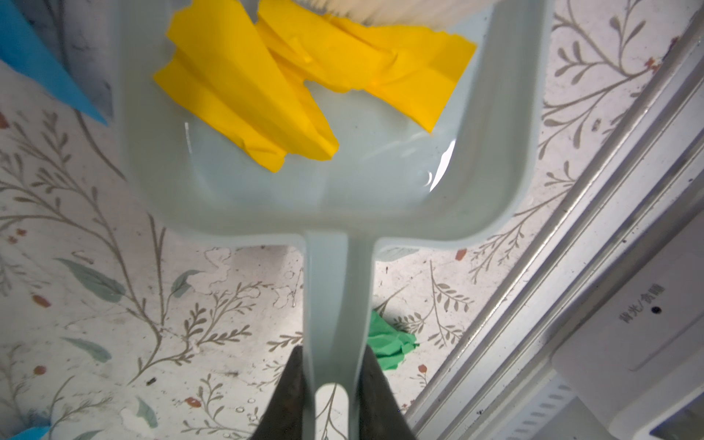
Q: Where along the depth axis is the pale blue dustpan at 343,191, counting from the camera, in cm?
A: 10 centimeters
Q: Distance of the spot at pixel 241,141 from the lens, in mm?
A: 85 millimeters
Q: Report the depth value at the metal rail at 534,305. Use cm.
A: 16 centimeters
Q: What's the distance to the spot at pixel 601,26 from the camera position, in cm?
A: 10 centimeters
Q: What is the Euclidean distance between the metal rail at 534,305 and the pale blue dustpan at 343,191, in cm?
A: 15 centimeters
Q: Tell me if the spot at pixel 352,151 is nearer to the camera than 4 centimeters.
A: No
